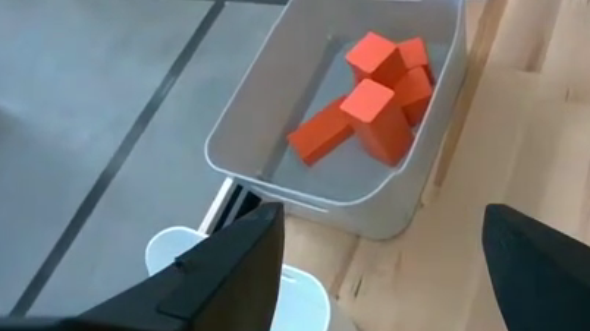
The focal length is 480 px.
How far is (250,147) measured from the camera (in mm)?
372

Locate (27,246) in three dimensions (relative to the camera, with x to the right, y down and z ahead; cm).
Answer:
(-92.2, 28.0, 177.4)

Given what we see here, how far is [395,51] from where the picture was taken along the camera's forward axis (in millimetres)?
333

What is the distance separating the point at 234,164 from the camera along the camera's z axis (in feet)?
1.18

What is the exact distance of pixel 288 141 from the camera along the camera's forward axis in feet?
1.32

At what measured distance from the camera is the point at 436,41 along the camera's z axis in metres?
0.38

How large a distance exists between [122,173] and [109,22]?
965 mm

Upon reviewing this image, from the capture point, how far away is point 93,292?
153.8 centimetres

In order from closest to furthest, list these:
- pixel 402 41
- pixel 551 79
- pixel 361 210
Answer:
pixel 361 210 < pixel 551 79 < pixel 402 41

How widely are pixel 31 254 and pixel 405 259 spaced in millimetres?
1744

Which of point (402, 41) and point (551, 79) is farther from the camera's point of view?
point (402, 41)

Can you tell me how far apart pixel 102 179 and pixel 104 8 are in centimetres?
108.1

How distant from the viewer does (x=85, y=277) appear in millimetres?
1582

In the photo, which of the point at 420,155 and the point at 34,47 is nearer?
the point at 420,155

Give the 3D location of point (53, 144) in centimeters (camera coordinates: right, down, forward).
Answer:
(-96.1, -8.9, 202.2)

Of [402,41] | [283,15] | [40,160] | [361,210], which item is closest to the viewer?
[361,210]

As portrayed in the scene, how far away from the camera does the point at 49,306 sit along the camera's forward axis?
1586 millimetres

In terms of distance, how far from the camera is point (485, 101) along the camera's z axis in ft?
1.15

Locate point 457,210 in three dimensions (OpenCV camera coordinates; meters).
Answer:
(0.112, 0.031, 0.319)

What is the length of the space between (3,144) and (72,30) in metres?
0.66

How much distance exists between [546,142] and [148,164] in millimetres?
1562

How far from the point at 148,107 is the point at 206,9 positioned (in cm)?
51.6
